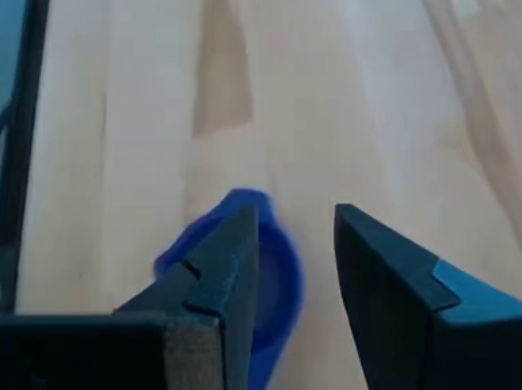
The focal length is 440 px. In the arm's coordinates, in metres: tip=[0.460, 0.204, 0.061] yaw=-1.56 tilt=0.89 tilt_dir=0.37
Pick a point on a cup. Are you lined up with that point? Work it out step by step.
Cup: pixel (279, 285)
Going straight down, the gripper lands at: (357, 267)
Error right in the picture ≈ -0.024 m
Error up in the picture ≈ -0.008 m
Picture right, in the arm's axes = (cos(yaw), sin(yaw)) = (cos(-1.56), sin(-1.56)) = (0.011, -1.000)
Picture up, in the arm's axes = (-sin(yaw), cos(yaw)) = (1.000, 0.011)
Move = error right · picture right + error up · picture up = -0.024 · (0.011, -1.000) + (-0.008) · (1.000, 0.011) = (-0.008, 0.024) m
New position = tip + move = (0.460, 0.204) + (-0.008, 0.024) = (0.452, 0.228) m
Length of the move = √((-0.008)² + 0.024²) = 0.025 m
Lined up (within 0.02 m)? 0.025 ≥ 0.02, so no
